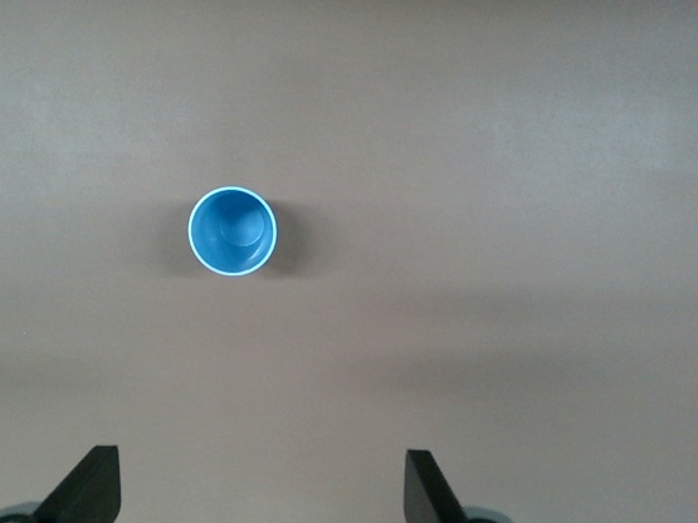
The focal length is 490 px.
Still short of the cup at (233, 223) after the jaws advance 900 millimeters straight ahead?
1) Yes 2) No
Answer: 2
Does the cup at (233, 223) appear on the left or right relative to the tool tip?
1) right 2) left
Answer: 2
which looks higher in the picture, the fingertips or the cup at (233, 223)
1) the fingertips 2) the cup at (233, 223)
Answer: 2
